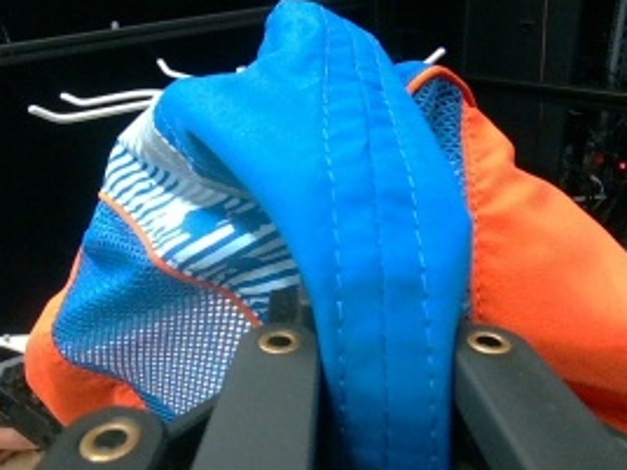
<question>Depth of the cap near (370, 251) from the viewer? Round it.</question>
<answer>0.08 m</answer>
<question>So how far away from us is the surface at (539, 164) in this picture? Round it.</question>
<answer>1.54 m</answer>
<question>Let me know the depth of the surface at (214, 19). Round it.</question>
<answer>1.27 m</answer>
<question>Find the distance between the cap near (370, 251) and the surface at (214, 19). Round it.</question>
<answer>1.34 m</answer>
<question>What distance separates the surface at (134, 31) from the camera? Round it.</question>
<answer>1.18 m</answer>
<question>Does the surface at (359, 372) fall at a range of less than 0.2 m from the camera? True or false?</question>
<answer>True</answer>
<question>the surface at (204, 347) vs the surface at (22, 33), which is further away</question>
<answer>The surface at (22, 33)</answer>
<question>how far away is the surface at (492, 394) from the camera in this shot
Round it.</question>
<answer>0.07 m</answer>
